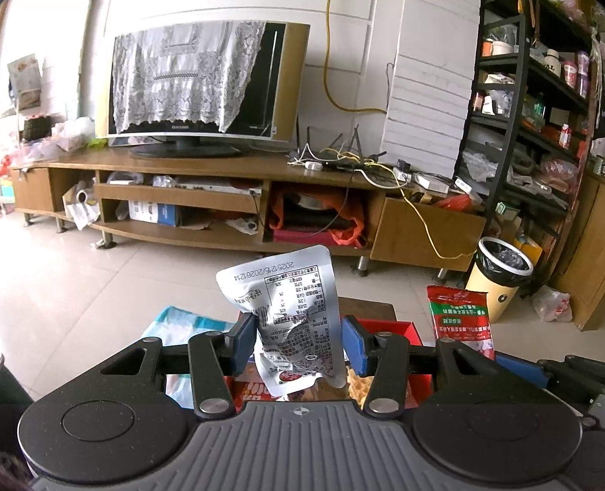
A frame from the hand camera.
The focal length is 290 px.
Prompt: Which one is less deep in the scene, the spot at x=151, y=46 or the spot at x=400, y=103? Reply in plain English.
Response: Of the spot at x=151, y=46 and the spot at x=400, y=103, the lower depth value goes to the spot at x=151, y=46.

Prompt: I want to know how far the spot at x=158, y=291 is from the spot at x=151, y=46. Reply in plain English.
Response: distance from the spot at x=158, y=291 to the spot at x=151, y=46 is roughly 96.9 centimetres

Prompt: Along the viewing direction, how far away is the spot at x=165, y=139? Reply in plain English.
Response: Looking through the camera, the spot at x=165, y=139 is about 115.0 centimetres away.

Prompt: How far back from the lens is the spot at x=495, y=50? Reply in plain English.
Response: The range from the camera to the spot at x=495, y=50 is 83.0 centimetres.

Prompt: Okay, the spot at x=158, y=291 versus the spot at x=208, y=149: which one's closer to the camera? Reply in plain English.
Response: Between the spot at x=158, y=291 and the spot at x=208, y=149, the one closer to the camera is the spot at x=158, y=291.

Prompt: what is distance of the spot at x=108, y=57 to the camera
Reply in plain English.
Response: The range from the camera to the spot at x=108, y=57 is 82.2 centimetres.

Prompt: Between the spot at x=495, y=50 and the spot at x=108, y=57, how far is it? Reply in plain English.
Response: The straight-line distance between the spot at x=108, y=57 and the spot at x=495, y=50 is 168.9 centimetres.

